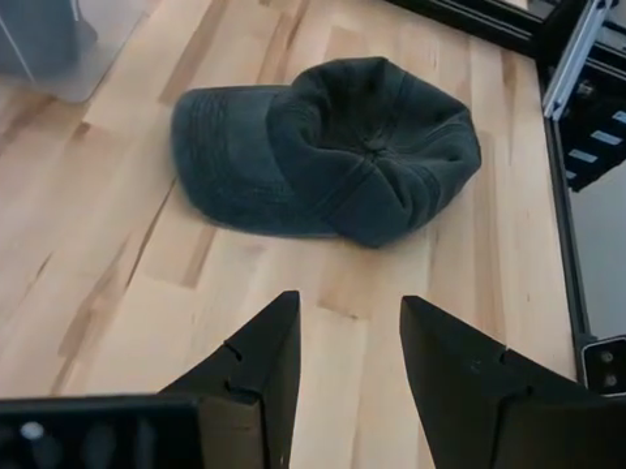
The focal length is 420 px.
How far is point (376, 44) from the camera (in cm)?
54.3
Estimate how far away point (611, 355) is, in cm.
34.4
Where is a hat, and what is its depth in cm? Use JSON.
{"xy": [333, 155], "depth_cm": 33.3}
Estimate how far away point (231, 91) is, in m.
0.36
